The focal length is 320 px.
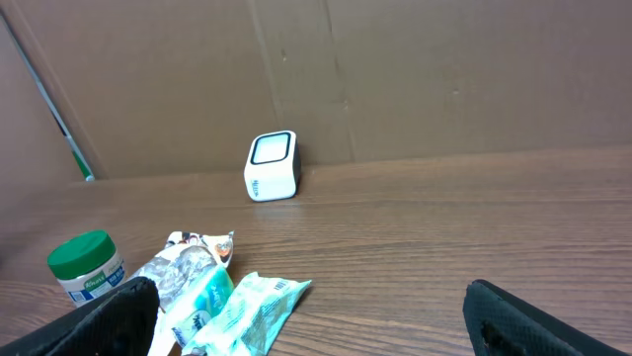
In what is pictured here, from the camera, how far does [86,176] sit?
0.988 m

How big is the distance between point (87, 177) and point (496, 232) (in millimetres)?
1109

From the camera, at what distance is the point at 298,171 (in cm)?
60.7

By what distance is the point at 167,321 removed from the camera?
0.976ft

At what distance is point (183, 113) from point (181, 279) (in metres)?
0.468

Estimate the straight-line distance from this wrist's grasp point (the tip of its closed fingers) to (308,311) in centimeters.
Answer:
25.5

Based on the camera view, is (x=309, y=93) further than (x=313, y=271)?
Yes

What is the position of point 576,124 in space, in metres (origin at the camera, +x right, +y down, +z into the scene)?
(0.413, -0.082, 0.498)

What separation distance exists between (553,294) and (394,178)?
293mm

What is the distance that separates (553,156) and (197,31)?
0.675 metres

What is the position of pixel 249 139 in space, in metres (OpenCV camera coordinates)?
(-0.142, -0.082, 0.715)

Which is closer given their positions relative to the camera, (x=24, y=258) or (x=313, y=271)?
(x=313, y=271)

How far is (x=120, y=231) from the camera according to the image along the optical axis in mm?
589

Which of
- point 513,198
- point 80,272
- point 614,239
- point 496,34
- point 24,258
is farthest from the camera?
point 24,258

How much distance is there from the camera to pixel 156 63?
27.70 inches

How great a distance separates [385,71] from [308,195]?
0.828ft

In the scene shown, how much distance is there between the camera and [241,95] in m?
0.670

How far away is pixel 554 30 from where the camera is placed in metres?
0.454

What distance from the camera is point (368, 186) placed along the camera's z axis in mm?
542

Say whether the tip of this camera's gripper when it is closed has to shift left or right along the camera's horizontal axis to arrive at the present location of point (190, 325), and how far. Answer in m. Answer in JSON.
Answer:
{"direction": "left", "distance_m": 0.114}

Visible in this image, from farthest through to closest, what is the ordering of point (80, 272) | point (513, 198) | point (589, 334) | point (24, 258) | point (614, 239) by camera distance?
1. point (24, 258)
2. point (513, 198)
3. point (80, 272)
4. point (614, 239)
5. point (589, 334)

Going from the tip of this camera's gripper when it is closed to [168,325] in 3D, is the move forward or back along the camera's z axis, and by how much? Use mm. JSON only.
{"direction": "forward", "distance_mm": 200}

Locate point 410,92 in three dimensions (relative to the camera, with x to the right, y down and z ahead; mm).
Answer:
(169, -146, 557)

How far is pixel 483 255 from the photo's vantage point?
13.59 inches

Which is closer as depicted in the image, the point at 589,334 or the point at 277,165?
the point at 589,334

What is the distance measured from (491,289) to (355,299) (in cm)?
26.6

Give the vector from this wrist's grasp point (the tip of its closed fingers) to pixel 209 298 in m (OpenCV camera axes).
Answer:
(-0.103, 0.086, 0.223)
